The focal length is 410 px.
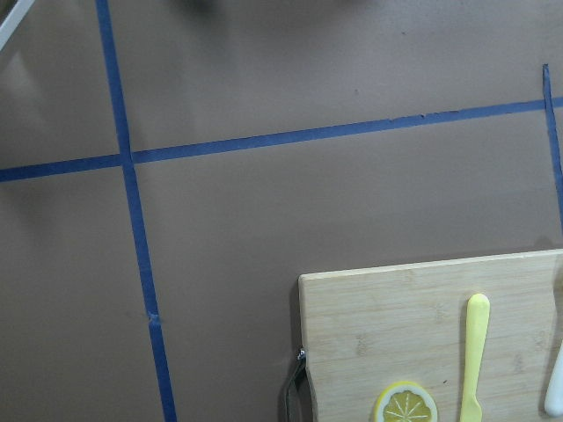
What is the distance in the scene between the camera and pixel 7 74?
1.070 ft

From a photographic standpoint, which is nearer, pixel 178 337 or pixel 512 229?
pixel 178 337

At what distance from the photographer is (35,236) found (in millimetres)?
329

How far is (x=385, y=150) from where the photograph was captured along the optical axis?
1.237 feet

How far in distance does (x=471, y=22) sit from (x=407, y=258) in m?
0.234

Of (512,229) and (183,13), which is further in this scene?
(512,229)

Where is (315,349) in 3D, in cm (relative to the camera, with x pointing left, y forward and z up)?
(-2.9, 35.2, -11.7)

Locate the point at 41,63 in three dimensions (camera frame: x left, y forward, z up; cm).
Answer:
(19.5, 33.0, 12.1)

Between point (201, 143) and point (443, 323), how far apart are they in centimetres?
26.8

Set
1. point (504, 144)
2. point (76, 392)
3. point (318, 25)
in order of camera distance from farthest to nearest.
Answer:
point (504, 144)
point (318, 25)
point (76, 392)

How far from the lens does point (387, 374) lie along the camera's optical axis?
14.18 inches

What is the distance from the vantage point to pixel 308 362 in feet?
1.151

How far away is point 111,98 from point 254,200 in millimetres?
146

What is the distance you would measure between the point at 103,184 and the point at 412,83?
28.9cm

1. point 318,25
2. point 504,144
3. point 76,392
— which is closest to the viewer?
point 76,392

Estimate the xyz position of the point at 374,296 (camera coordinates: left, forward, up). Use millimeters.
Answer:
(-81, 360, -73)

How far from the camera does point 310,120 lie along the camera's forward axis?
36.6cm

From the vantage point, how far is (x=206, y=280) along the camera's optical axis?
0.351 meters

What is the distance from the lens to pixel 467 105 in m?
0.390

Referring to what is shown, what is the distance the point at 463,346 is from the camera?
1.219 ft

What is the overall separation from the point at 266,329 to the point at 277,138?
168mm

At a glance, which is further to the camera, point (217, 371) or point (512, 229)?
point (512, 229)

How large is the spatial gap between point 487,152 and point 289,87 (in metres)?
0.201
